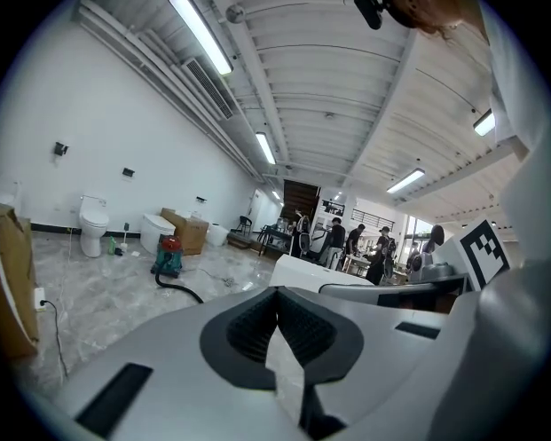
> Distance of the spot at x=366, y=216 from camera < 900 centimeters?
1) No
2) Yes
2
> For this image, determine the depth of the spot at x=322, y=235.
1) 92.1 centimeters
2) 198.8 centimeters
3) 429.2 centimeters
3
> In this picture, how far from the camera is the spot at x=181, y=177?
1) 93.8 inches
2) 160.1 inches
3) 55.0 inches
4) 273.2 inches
1
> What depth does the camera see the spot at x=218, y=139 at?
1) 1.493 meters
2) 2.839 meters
2
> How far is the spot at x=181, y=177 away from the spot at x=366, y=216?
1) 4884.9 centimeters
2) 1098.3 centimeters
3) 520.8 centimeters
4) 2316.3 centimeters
3
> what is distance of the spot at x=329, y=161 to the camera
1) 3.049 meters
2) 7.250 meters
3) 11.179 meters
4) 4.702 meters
1
